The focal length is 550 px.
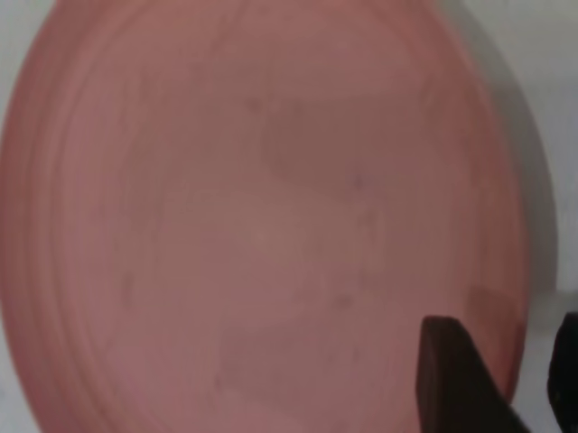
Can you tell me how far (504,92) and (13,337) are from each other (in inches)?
8.04

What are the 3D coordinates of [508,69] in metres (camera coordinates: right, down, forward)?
(0.056, -0.038, 0.137)

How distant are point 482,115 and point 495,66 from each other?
0.01 m

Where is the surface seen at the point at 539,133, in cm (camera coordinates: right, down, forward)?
(6.2, -2.1, 13.5)

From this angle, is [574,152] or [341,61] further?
[341,61]

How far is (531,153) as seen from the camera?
0.14m

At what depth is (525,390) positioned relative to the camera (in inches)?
5.54

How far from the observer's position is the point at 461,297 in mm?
145

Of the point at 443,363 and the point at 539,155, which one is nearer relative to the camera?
the point at 443,363

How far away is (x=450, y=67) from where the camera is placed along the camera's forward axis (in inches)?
5.64

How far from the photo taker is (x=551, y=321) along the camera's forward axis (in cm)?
13.6

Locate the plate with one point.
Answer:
[254,226]

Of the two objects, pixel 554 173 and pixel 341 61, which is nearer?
pixel 554 173

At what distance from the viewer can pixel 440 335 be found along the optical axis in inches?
4.47

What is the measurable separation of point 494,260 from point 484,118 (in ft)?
0.12

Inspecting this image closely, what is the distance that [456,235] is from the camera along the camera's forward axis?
0.14 meters

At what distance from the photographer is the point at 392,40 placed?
15.0cm
